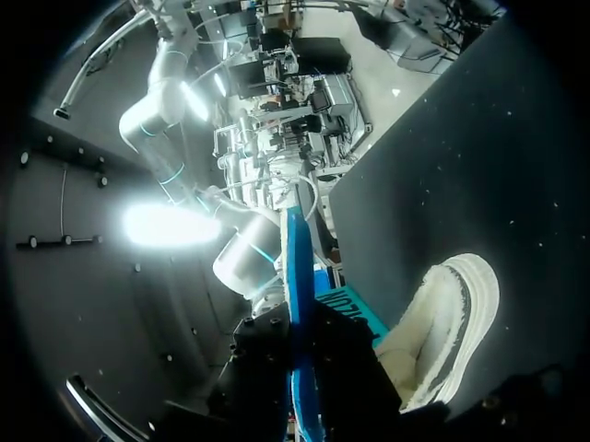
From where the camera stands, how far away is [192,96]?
2465 millimetres

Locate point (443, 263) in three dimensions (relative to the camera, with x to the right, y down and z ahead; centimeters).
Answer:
(12.3, 3.1, 13.3)

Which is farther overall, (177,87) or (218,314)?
(218,314)

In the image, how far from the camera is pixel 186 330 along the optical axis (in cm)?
213.1

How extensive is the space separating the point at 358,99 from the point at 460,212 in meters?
1.853

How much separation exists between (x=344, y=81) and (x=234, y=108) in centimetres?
361.9

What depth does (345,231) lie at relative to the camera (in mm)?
625

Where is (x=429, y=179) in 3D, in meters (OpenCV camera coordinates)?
(0.141, -0.054, 0.176)

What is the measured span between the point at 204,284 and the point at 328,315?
133.85 inches

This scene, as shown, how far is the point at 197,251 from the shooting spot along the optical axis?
295.0 cm

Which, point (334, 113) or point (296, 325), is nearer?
point (296, 325)

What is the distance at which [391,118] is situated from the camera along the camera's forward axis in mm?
1166

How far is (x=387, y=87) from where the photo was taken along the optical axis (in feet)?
3.455

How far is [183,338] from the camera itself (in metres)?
2.004

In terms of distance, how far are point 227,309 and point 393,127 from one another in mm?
3960

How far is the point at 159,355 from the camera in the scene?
146.0 cm

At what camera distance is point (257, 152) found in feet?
5.509

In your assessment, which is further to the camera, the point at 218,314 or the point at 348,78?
the point at 218,314

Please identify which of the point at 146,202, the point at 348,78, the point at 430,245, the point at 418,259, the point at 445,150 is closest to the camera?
the point at 445,150

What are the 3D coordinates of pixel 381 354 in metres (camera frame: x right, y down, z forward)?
(0.086, 0.136, 0.164)

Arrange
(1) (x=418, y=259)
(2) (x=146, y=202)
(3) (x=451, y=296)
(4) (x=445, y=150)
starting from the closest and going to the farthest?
(3) (x=451, y=296), (4) (x=445, y=150), (1) (x=418, y=259), (2) (x=146, y=202)

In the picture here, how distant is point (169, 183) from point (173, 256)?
2459 mm

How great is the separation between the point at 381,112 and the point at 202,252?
328.8 cm
